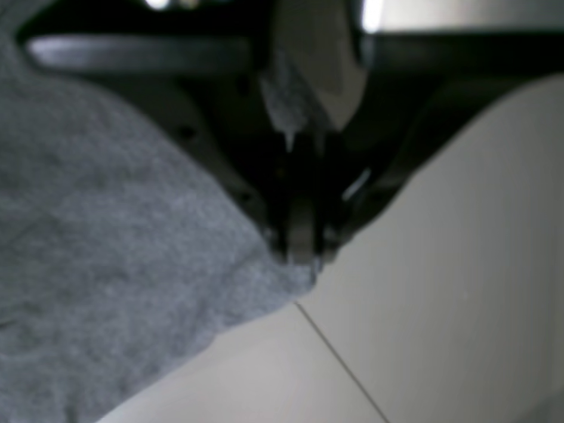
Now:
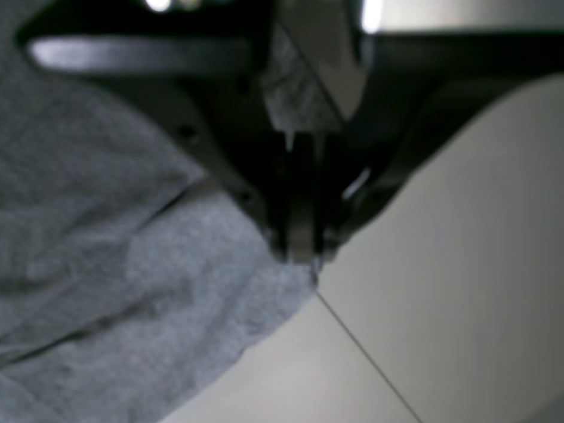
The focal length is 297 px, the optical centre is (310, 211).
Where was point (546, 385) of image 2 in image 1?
[524, 391]
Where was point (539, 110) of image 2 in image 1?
[527, 95]
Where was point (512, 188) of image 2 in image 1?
[496, 179]
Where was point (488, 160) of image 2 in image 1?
[473, 148]
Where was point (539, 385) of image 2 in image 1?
[516, 392]
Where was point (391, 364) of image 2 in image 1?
[362, 367]
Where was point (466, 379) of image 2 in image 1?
[441, 383]
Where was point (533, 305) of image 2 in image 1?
[513, 306]
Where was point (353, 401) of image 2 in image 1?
[318, 408]
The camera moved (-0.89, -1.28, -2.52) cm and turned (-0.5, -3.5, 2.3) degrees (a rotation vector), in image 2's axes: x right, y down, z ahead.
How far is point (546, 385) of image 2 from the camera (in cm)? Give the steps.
In image 1: (524, 391)
Lens distortion: too large to triangulate
Depth ≈ 26.9 cm
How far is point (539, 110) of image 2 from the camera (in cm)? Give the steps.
In image 1: (527, 95)
Lens distortion: too large to triangulate
Depth ≈ 23.2 cm
